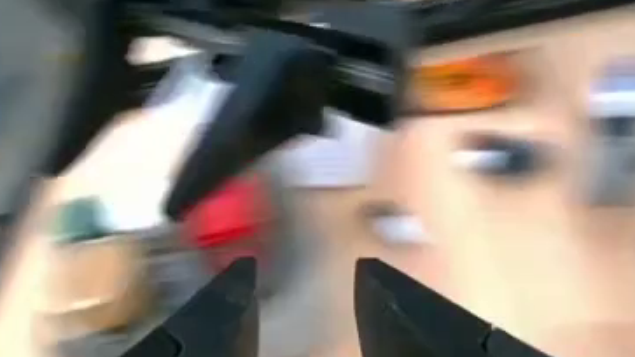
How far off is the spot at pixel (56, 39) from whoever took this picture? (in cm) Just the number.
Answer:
312.4
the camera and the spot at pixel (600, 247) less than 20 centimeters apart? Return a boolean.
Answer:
false
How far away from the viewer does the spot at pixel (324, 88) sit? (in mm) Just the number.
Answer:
224
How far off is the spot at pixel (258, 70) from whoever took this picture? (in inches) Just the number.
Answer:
8.2
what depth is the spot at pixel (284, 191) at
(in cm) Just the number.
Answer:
51.5
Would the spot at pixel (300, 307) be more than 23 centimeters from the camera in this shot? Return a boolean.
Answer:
true
